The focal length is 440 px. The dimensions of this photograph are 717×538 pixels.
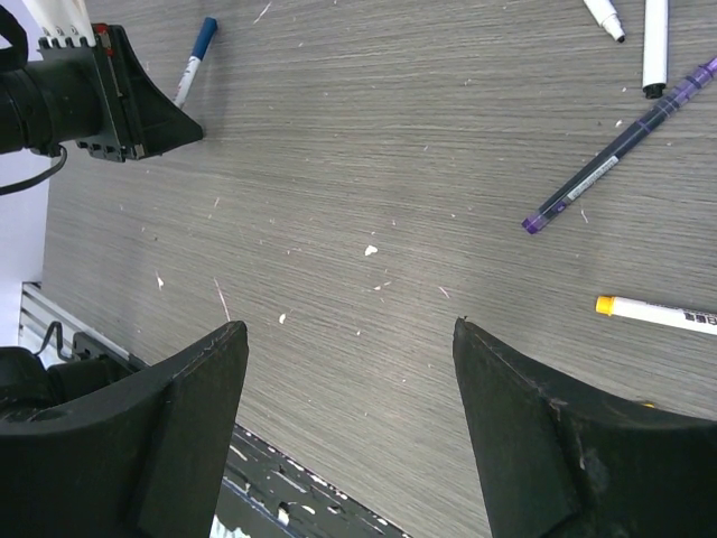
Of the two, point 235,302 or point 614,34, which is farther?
point 235,302

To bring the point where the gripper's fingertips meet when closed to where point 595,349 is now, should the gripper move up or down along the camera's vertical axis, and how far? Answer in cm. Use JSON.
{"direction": "down", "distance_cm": 2.4}

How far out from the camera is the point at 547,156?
10.00 inches

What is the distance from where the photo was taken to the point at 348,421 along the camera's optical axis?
340mm

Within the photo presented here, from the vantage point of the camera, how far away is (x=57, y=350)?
0.63 meters

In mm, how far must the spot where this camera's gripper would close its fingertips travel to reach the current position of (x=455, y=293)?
155

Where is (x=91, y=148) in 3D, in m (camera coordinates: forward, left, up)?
(0.361, 0.216, 0.104)

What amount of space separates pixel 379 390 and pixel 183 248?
26.6 centimetres

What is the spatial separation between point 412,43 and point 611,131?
0.475ft

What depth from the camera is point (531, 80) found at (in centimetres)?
25.8

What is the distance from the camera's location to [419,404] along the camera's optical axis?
30.5 cm

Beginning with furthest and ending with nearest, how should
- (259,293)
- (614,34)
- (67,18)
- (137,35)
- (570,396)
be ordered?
(137,35)
(259,293)
(67,18)
(614,34)
(570,396)

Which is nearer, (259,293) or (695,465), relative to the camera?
(695,465)

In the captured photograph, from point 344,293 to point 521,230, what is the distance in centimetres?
13.9

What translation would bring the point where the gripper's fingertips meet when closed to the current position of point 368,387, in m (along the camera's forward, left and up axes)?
(0.180, -0.014, -0.067)

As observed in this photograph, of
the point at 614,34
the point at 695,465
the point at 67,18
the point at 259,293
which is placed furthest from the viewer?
the point at 259,293

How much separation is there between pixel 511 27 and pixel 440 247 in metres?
0.14

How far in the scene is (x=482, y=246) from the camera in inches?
10.93

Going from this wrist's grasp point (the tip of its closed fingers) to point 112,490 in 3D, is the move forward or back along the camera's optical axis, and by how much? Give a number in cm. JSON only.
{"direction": "back", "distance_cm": 8.1}

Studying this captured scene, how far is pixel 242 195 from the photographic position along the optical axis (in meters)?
0.41

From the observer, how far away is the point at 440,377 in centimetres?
29.5

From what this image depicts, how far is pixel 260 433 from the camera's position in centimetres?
39.8

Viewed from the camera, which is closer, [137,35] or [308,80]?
[308,80]

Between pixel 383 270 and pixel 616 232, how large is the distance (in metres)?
0.15

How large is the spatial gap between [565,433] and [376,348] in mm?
257

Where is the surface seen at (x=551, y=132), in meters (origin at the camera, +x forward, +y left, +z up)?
(0.252, -0.115, 0.082)

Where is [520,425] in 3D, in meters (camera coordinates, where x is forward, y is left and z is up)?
(0.089, -0.034, -0.031)
